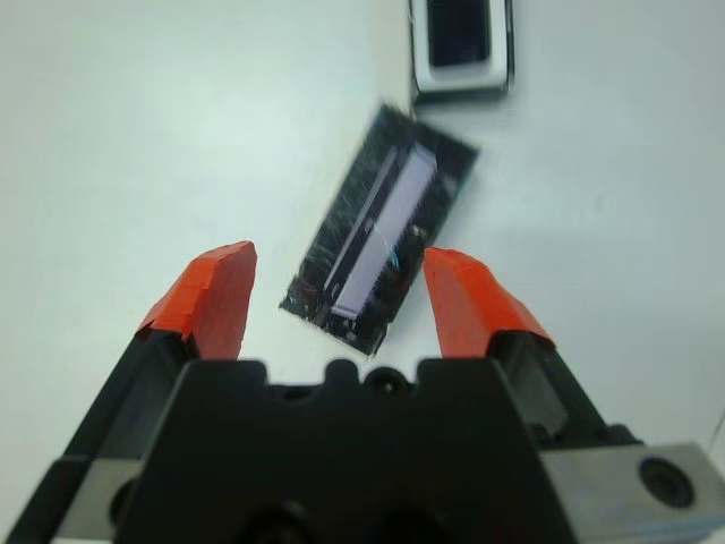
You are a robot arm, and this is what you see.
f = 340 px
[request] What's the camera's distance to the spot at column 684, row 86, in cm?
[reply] Somewhere near 18.8 cm.
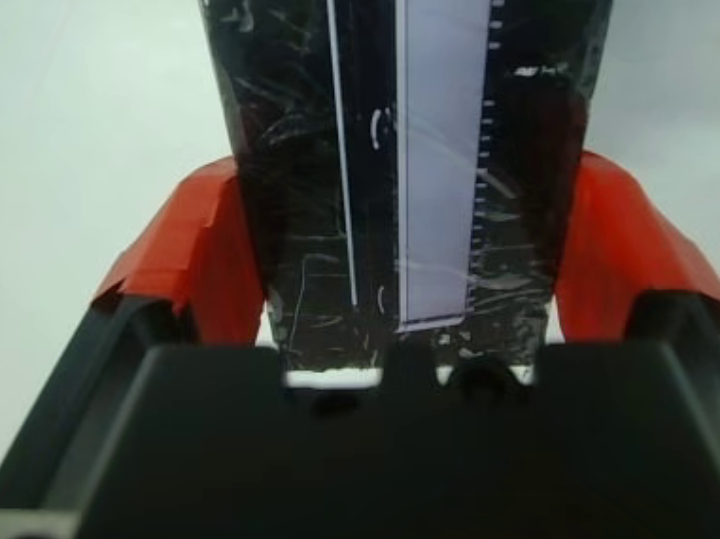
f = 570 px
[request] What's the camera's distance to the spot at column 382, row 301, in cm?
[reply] Somewhere near 11.6 cm.
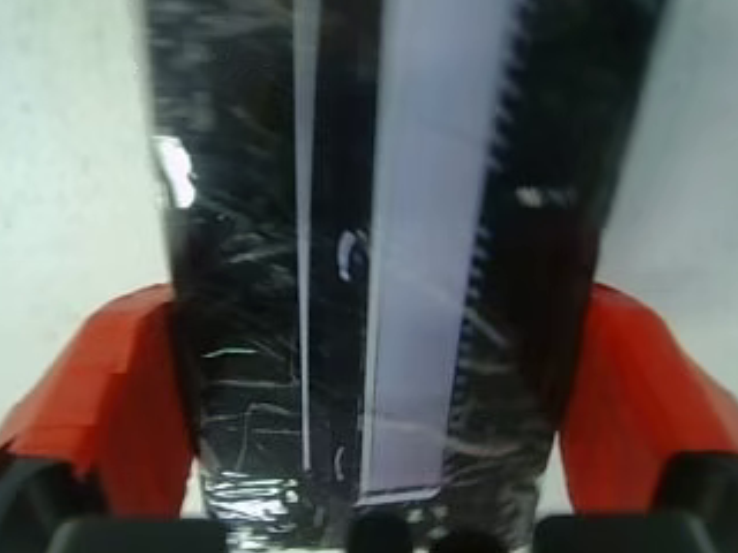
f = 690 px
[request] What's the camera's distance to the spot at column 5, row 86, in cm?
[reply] Somewhere near 12.2 cm.
